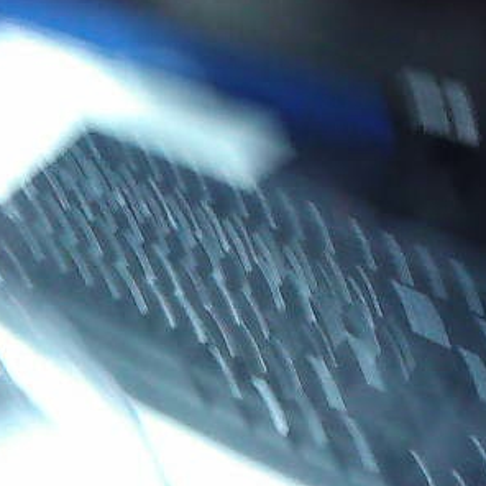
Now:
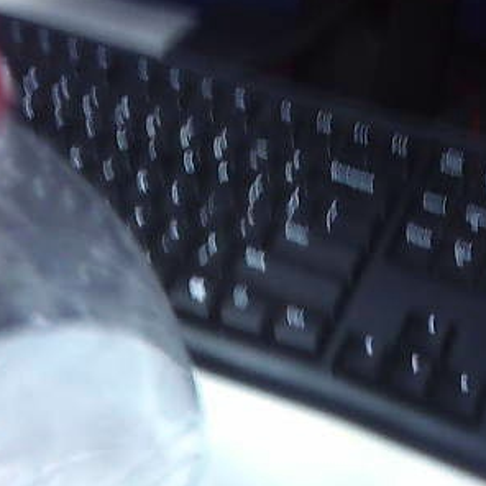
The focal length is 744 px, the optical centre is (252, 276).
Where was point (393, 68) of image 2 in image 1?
[472, 229]
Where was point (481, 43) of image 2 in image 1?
out of view
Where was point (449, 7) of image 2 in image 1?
out of view
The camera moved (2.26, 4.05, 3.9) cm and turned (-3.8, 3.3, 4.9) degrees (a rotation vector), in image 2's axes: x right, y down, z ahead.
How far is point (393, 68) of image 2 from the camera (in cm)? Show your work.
Same point in image 1: (472, 229)
Lens distortion: small
Corrected for the turn = (472, 229) rotated by (3.8, -3.3, -4.9) degrees = (421, 164)
Shift in y = 164 − 68 = 96 px
Pixels from centre = 164 − 276 = -112 px
Depth = (focal length × move down − pixels from centre × move ahead) ÷ shift = (744 × 4.05 − (-112) × 3.9) ÷ 96 = (3013.2 − (-436.8)) ÷ 96 = 3450 ÷ 96 = 35.9 cm
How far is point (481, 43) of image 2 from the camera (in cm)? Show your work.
Same point in image 1: out of view, so can't triangulate
Depth ≈ 44.0 cm
